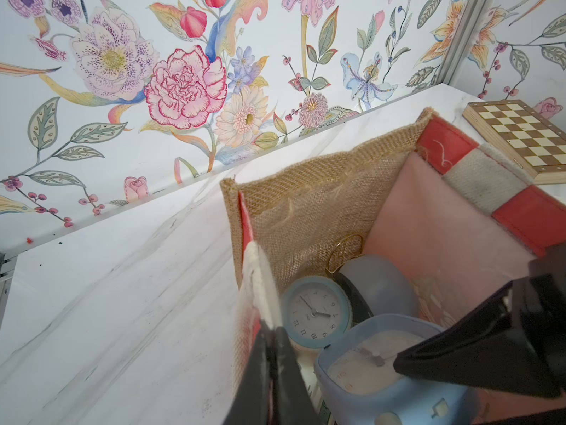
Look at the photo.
**Question:** For point (105, 84) and point (45, 400), whose distance to the camera is larger? Tell me briefly.
**Answer:** Point (105, 84).

**Question:** Could you estimate how far point (204, 340) is from the camera in inches? Tell me briefly.
**Answer:** Roughly 12.5 inches.

**Question:** I want to know how far point (399, 107) is from the camera. In inches, please. Tell me briefly.
**Answer:** Maybe 25.7 inches.

**Question:** Which of the two, point (300, 21) or point (18, 325), is further from the camera? Tell me briefly.
**Answer:** My answer is point (300, 21).

**Question:** depth of point (318, 66)
In inches, please. Tell me briefly.
**Answer:** Depth: 21.1 inches.

**Question:** Estimate, in the real 3D scene, the distance from point (105, 84) to point (300, 21). In inches, please. Tell me briefly.
**Answer:** About 14.4 inches, straight-line.

**Question:** Estimate the real-world distance between point (399, 107) and point (318, 66). In inches, please. Tell me briefly.
**Answer:** 10.4 inches or so.

